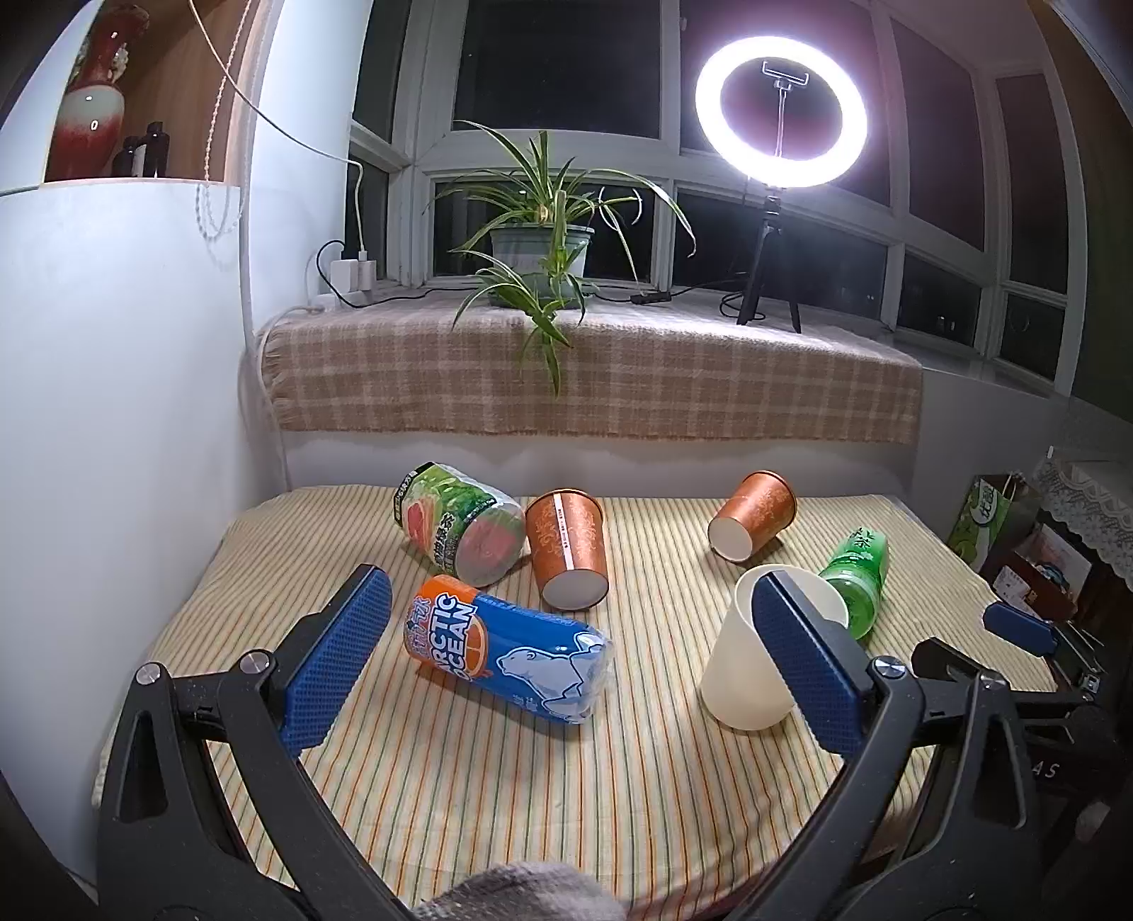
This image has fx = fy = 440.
the green-and-pink can max extent ... 12.1 centimetres
required jaw opening for the green-and-pink can ... 7.7 centimetres
farther of the green-and-pink can and the blue Arctic Ocean bottle ... the green-and-pink can
